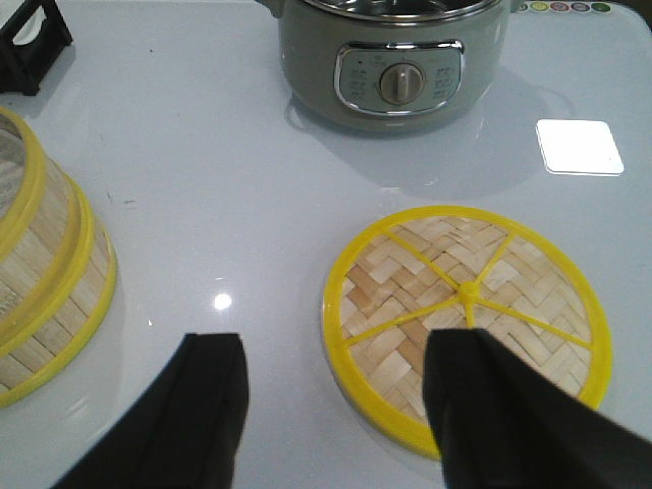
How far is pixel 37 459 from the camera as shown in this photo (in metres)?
0.355

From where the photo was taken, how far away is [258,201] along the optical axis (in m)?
0.501

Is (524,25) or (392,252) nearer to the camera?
(392,252)

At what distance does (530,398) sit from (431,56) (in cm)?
42.3

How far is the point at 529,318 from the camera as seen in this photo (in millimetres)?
378

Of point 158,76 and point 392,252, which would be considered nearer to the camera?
point 392,252

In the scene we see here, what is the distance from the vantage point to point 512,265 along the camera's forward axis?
41.1 centimetres

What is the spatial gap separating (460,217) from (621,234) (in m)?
0.152

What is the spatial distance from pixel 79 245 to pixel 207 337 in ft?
1.081

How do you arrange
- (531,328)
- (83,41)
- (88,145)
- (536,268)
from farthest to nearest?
(83,41) > (88,145) > (536,268) > (531,328)

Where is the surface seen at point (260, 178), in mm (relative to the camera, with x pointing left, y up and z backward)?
(65, 56, -519)

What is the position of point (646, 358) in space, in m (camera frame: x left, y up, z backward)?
(-0.252, -0.098, -0.394)

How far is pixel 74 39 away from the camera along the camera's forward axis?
68.5cm

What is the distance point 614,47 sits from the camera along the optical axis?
2.128 ft

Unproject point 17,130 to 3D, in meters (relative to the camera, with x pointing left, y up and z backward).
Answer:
(0.230, 0.077, -0.382)

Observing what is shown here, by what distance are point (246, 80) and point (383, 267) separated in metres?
0.331

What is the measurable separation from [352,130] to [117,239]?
0.271 metres

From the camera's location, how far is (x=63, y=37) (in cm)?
66.4

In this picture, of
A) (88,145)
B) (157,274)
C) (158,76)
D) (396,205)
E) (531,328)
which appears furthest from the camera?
(158,76)

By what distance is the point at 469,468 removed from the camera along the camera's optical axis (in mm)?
79

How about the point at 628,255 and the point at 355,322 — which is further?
the point at 628,255

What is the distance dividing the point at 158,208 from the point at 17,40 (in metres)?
0.297

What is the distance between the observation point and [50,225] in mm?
353
